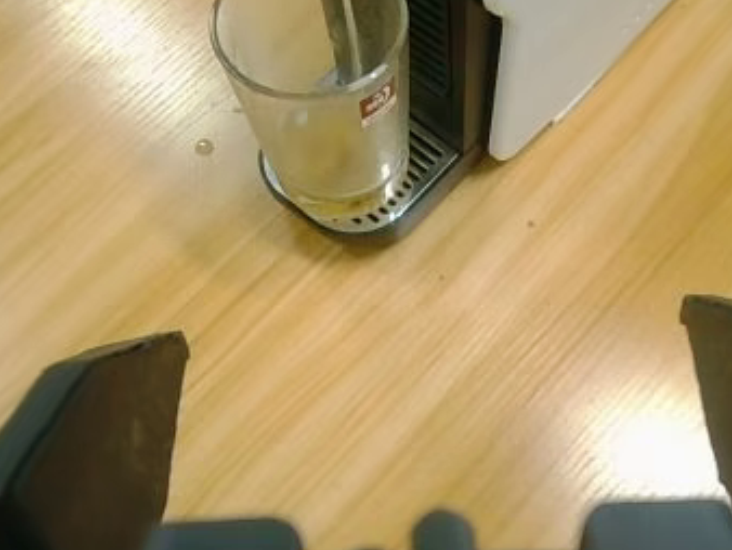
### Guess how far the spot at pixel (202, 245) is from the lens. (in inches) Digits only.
13.6

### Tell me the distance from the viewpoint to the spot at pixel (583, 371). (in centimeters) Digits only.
29.8

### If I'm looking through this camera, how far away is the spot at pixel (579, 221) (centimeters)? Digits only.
33.6

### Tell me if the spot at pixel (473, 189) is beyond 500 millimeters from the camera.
No.

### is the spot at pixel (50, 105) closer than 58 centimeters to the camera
Yes.

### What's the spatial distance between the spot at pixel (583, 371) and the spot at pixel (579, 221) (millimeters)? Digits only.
83

